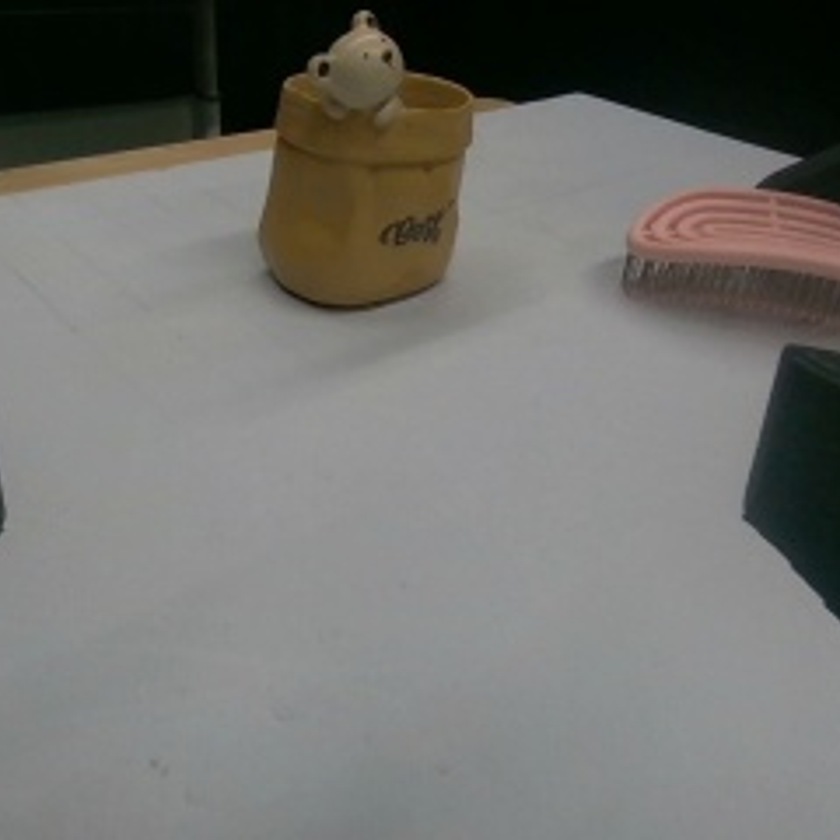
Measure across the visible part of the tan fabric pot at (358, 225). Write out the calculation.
Physical size ~ 7.4 cm
Edges: (271, 175), (455, 202)
Size in the image = sqrt((455 - 271)**2 + (202 - 175)**2) = 186 px
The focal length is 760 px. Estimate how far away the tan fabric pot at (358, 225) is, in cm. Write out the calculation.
Distance from the camera = focal length * physical size / size in the image = 760 * 7.4 / 186 = 30.2 cm
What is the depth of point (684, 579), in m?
0.20
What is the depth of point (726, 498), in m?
0.23
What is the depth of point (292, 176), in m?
0.29
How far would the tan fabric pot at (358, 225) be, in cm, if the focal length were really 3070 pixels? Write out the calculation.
Distance from the camera = focal length * physical size / size in the image = 3070 * 7.4 / 186 = 122.1 cm
